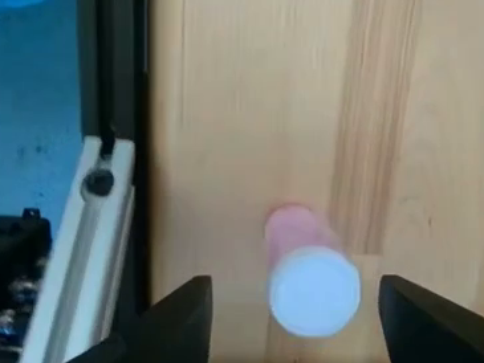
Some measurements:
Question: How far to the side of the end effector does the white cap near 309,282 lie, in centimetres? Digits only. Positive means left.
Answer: -0.2

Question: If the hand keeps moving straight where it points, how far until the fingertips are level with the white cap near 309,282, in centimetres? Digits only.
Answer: 0.6

